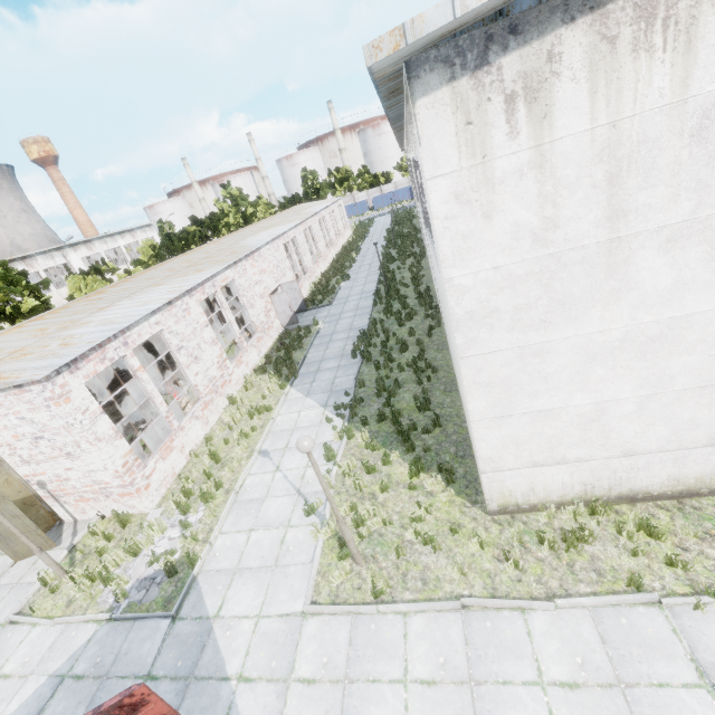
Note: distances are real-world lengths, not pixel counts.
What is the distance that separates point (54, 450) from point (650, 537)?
14268 millimetres

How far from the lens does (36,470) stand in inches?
417

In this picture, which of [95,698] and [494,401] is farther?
[95,698]

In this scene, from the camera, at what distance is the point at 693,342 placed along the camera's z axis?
17.5 ft

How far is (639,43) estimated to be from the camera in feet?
12.6

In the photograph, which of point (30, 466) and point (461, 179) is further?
point (30, 466)

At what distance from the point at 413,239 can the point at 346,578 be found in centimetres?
3217

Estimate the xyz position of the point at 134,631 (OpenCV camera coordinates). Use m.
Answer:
(-4.73, 5.82, 7.58)

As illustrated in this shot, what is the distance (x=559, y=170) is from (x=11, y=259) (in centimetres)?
5420

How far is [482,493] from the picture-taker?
8156 mm

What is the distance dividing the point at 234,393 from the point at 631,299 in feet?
48.9

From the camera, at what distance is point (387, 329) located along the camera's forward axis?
57.0 ft

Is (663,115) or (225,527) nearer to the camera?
(663,115)

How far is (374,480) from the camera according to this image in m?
9.41

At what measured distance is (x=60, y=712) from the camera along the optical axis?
6.69 m

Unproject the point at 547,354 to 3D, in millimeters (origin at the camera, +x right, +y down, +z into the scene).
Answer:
(3037, -45, 5699)

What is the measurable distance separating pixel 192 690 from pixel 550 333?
28.5 ft

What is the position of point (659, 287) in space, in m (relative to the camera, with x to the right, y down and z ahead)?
(4.25, -0.98, 5.02)

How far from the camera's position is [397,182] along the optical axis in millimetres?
72812

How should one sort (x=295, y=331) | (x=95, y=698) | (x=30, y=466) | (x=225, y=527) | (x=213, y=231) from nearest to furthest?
(x=95, y=698), (x=225, y=527), (x=30, y=466), (x=295, y=331), (x=213, y=231)

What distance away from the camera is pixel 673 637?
518 cm

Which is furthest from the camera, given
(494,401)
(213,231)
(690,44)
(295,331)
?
(213,231)

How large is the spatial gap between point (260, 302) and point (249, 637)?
16560 millimetres
